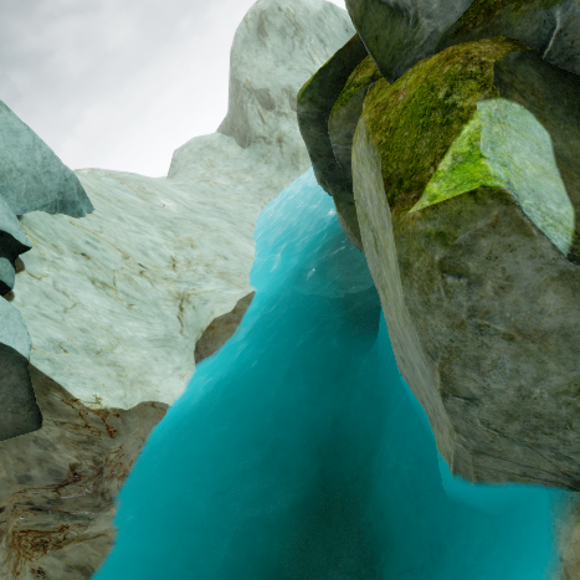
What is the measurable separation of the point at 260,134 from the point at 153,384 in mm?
27484

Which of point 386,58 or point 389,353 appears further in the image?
point 389,353

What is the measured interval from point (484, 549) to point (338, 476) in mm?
7075

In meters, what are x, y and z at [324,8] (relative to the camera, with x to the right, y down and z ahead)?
(3.56, -27.48, 39.17)

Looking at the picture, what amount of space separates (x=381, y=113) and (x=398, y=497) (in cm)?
958

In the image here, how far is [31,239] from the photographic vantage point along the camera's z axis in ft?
58.3

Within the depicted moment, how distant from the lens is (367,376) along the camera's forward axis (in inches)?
583

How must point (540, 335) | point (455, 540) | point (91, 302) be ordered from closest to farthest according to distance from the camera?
point (540, 335) < point (455, 540) < point (91, 302)

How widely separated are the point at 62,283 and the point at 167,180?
18.1 meters

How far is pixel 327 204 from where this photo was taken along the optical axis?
3299cm

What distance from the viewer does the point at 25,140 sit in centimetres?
1827

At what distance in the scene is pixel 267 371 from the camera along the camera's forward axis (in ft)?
55.1

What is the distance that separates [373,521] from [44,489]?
34.5 ft

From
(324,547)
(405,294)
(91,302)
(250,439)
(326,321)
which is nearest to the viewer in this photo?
(405,294)

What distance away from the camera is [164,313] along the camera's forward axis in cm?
1924

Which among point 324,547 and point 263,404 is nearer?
point 324,547

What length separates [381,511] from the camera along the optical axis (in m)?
11.2

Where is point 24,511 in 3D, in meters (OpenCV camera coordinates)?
(-7.85, 6.60, 12.36)

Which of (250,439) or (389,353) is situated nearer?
(389,353)

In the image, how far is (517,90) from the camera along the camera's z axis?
13.8 ft

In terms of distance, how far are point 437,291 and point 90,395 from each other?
50.8ft

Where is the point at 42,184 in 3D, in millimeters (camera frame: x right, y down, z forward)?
(-10817, -4635, 18541)

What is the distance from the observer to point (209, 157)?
38584 millimetres
